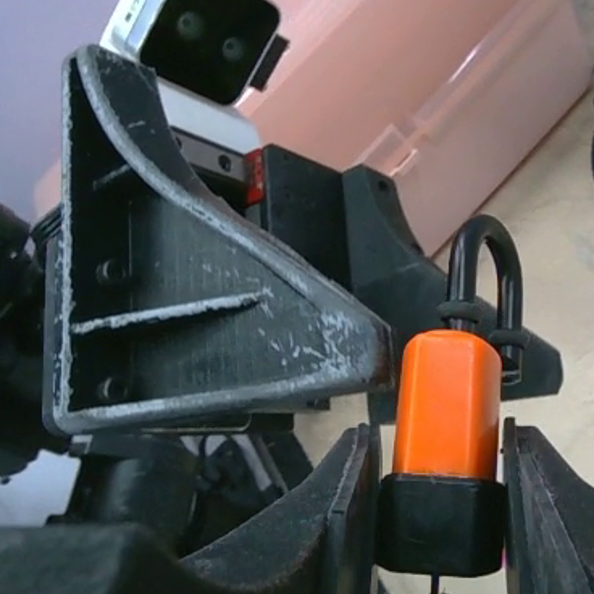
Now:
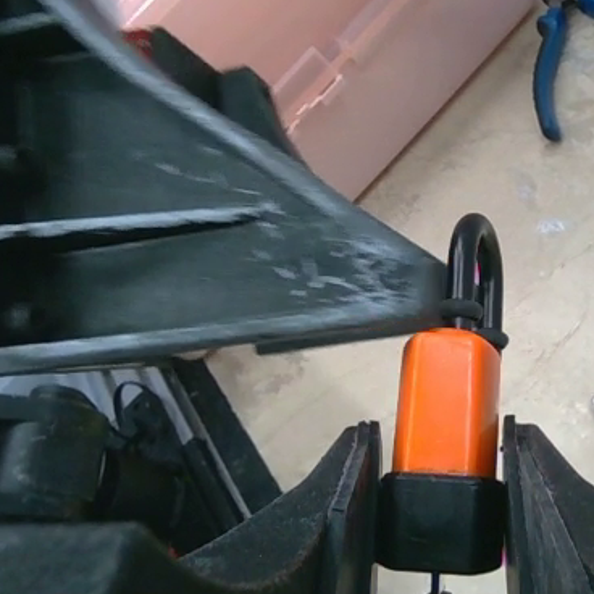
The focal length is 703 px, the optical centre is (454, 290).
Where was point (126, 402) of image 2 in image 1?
[210, 450]
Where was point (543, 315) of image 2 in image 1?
out of view
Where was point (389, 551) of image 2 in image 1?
on the gripper
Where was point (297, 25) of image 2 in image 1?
[378, 106]
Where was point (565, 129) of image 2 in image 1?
out of view
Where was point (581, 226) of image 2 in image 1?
out of view
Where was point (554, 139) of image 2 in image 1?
out of view
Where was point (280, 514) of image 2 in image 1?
on the gripper
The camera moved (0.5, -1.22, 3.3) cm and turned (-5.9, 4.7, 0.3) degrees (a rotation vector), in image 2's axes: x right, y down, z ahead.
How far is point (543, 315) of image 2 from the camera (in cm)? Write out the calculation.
In image 1: out of view, so can't triangulate
Depth by eye ≈ 42.9 cm
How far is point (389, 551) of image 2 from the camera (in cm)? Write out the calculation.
In image 1: it moves with the camera, so can't triangulate
Depth by eye ≈ 11.8 cm
